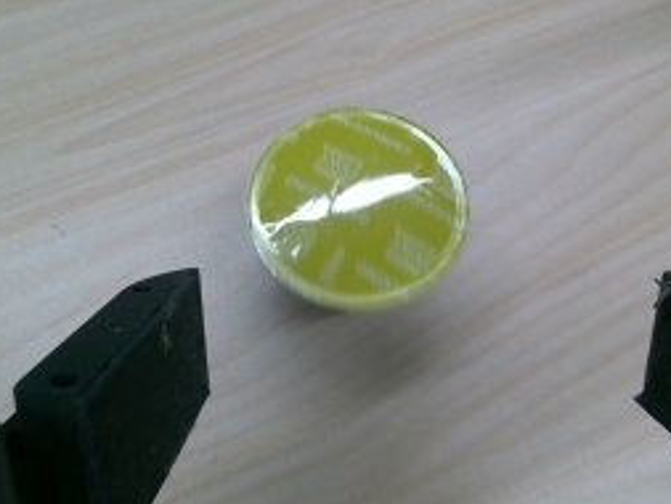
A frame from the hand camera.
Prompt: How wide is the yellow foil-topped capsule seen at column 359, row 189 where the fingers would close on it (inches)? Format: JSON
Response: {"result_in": 1.9}

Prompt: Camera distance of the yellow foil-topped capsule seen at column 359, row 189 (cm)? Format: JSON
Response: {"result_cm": 13.2}

